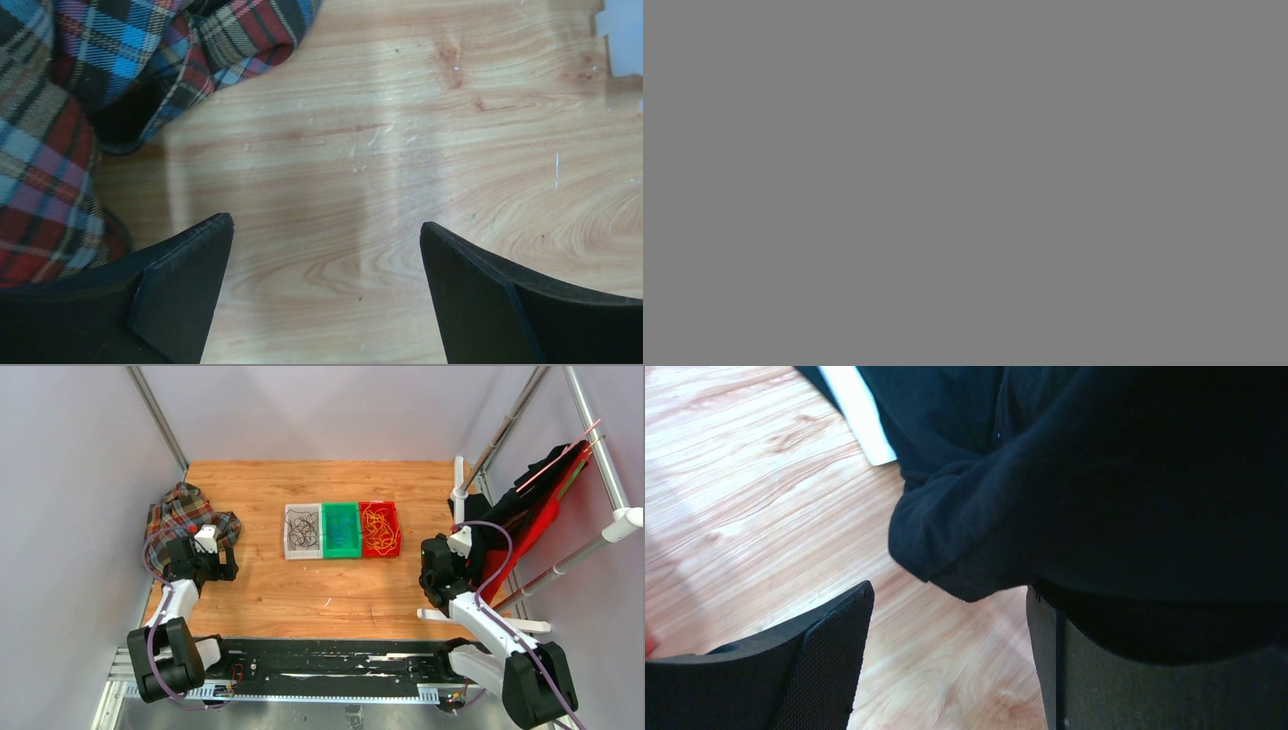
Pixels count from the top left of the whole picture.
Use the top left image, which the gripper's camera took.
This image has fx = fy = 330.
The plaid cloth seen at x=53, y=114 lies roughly 4.2 inches from the fingertips.
